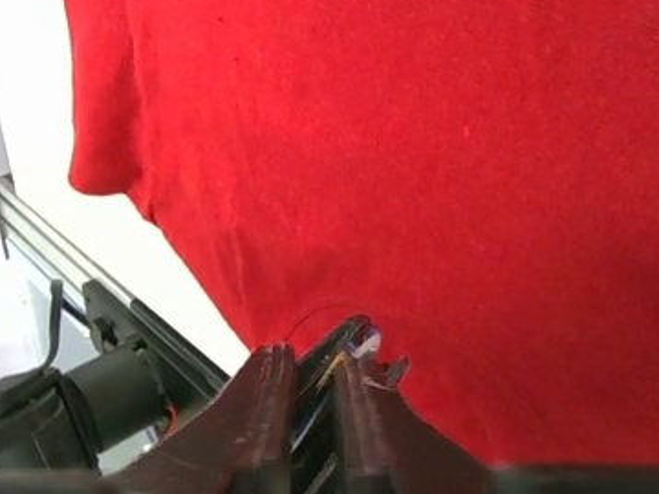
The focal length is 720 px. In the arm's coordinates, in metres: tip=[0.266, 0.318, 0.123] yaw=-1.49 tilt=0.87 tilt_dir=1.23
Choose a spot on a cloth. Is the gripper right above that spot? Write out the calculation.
Cloth: at (529, 81)
Where the gripper would land: (591, 161)
Error right in the picture ≈ -0.025 m
Error up in the picture ≈ 0.019 m
Picture right, in the arm's axes = (cos(yaw), sin(yaw)) = (cos(-1.49), sin(-1.49)) = (0.081, -0.997)
Picture up, in the arm's axes = (-sin(yaw), cos(yaw)) = (0.997, 0.081)
Move = error right × picture right + error up × picture up = -0.025 × (0.081, -0.997) + 0.019 × (0.997, 0.081) = (0.017, 0.026) m
New position = tip + move = (0.266, 0.318) + (0.017, 0.026) = (0.283, 0.344) m
Distance to move = √(0.017² + 0.026²) = 0.031 m
Lined up (within 0.02 m)? 0.031 ≥ 0.02, so no
